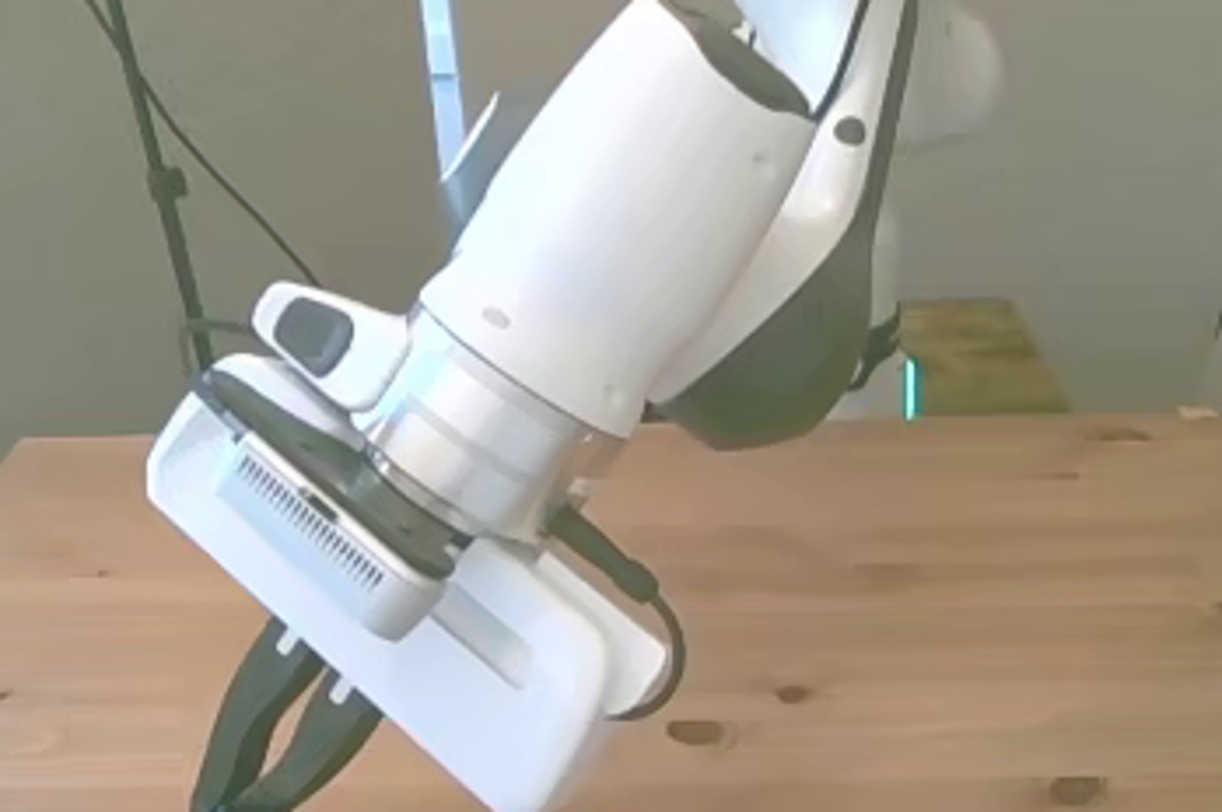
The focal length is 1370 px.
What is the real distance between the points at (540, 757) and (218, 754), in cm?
13.4
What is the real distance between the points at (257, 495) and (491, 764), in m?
0.131
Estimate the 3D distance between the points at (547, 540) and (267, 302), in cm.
12.7
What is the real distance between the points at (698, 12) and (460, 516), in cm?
17.6
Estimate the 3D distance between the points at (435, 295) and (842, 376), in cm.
17.7
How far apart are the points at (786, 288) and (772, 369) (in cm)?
3.1
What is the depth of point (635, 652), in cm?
44.8
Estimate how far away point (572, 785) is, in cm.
46.5
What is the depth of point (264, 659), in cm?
49.3
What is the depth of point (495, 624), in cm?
45.4
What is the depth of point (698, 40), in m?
0.412
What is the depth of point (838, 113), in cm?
57.8
